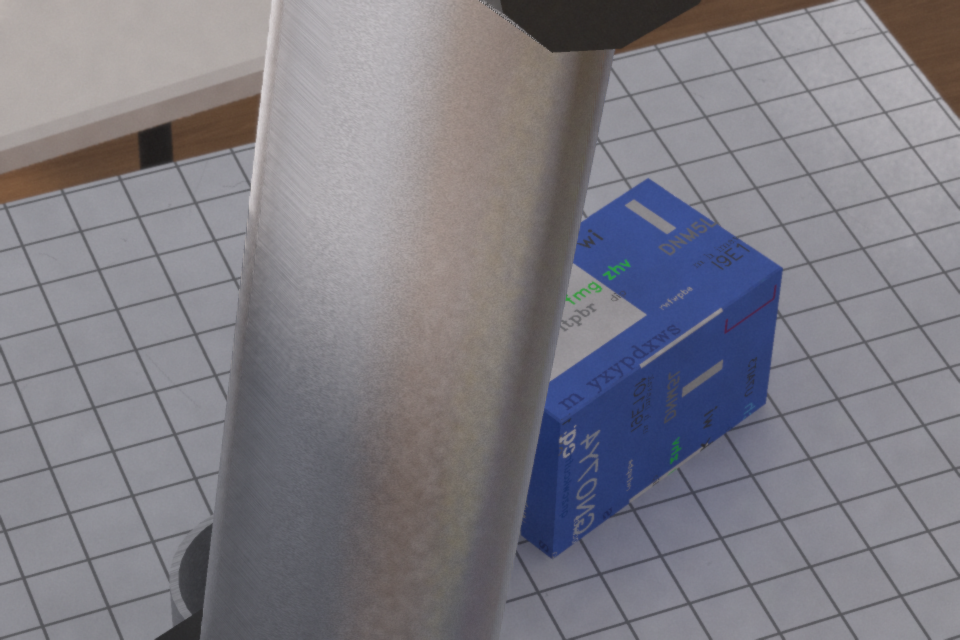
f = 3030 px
Depth estimate for the box located at (646, 359), please.
Answer: 1121 mm
From the camera's point of view, is the surface at (511, 84) or the surface at (595, 444) farther away?
Answer: the surface at (595, 444)
If you stretched a string from the box located at (646, 359) straight to the surface at (675, 407), how long would it be?
Answer: 42 mm
How far off is the surface at (662, 368) from whoever took this picture?
Answer: 1132 mm
Looking at this photo, what's the depth of the surface at (675, 407)?
Answer: 1156 mm
Depth of the surface at (146, 221) from the viewer?
Answer: 1282 mm
Next, the distance between the surface at (662, 368) and the surface at (91, 329).
Answer: 249 mm
Give the depth of the surface at (91, 329) relative to the camera.
Answer: 1234 mm
